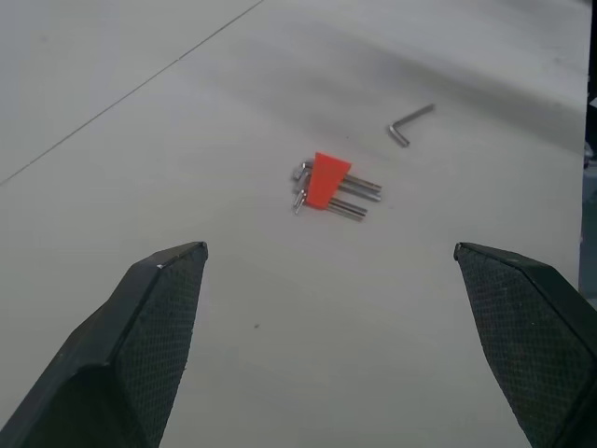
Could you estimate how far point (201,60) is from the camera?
35.2 centimeters
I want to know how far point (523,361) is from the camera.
7.2 centimeters
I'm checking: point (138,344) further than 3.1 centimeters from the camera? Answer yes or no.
yes
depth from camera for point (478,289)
9.2 centimeters
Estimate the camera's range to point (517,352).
7.4 centimeters
